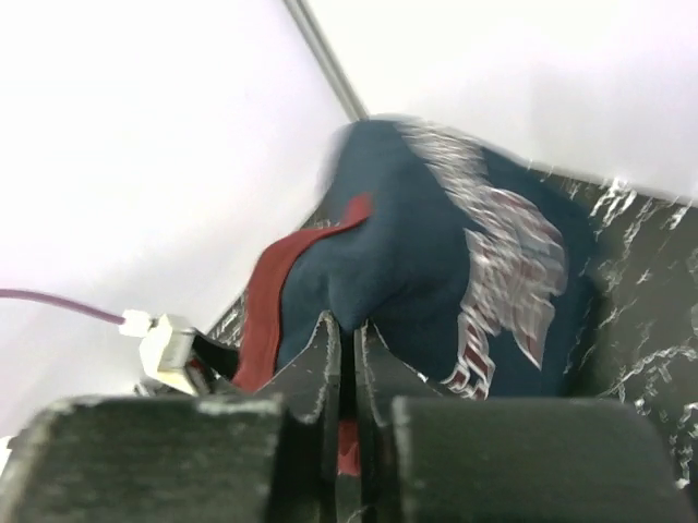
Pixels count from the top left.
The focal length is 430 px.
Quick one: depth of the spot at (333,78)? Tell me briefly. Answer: Roughly 863 millimetres.
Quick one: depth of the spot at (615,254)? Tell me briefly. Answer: Roughly 577 millimetres.
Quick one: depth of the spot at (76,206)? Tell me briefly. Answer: Roughly 665 millimetres.
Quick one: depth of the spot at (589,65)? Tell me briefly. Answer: Roughly 503 millimetres.
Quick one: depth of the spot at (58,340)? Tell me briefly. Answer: Roughly 724 millimetres.
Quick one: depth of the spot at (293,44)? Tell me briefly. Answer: Roughly 792 millimetres.
